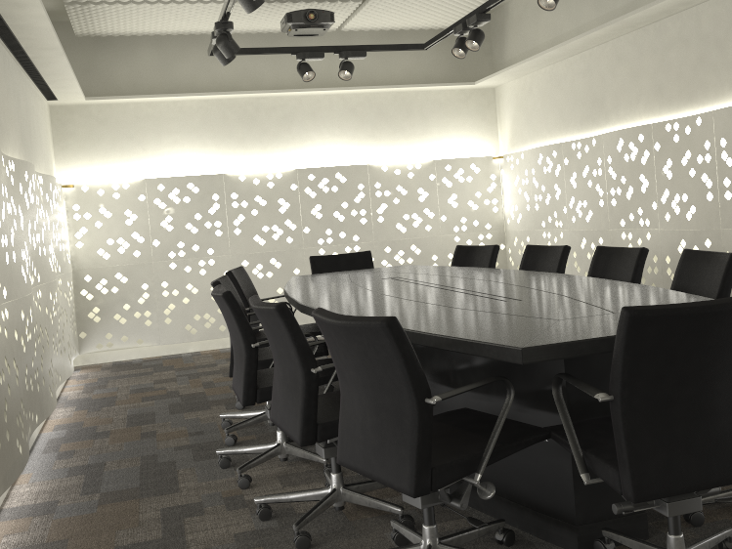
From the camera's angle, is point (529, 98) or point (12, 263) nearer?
point (12, 263)

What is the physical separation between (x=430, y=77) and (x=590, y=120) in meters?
1.86

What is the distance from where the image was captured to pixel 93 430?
15.0 ft

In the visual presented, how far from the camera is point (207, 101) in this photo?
23.0 feet

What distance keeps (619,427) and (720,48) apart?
336 centimetres

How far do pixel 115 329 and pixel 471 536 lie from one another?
4882 millimetres

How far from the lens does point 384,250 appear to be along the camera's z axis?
23.9 feet

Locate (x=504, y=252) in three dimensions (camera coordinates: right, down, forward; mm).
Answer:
(1218, -193, 7552)

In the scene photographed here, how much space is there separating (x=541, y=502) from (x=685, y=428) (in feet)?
2.36

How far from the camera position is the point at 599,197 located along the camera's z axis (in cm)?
589

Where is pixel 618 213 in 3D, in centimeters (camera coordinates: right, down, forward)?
(168, -41, 570)

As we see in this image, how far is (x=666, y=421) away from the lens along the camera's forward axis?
196cm

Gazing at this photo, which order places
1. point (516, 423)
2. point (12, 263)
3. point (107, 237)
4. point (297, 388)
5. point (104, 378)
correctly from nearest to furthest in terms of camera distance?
point (516, 423)
point (297, 388)
point (12, 263)
point (104, 378)
point (107, 237)

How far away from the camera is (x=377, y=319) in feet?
6.89

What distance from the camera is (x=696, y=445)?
6.46ft

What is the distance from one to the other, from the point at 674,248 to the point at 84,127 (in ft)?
14.7

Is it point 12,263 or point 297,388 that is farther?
point 12,263

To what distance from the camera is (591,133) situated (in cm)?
604

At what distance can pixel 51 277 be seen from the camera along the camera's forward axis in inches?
202

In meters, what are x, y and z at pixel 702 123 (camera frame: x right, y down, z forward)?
(1.88, -0.84, 4.73)

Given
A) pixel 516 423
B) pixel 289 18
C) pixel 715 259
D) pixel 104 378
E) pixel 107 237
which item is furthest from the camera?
pixel 107 237

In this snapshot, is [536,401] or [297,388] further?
[297,388]

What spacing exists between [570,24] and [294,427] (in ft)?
14.6
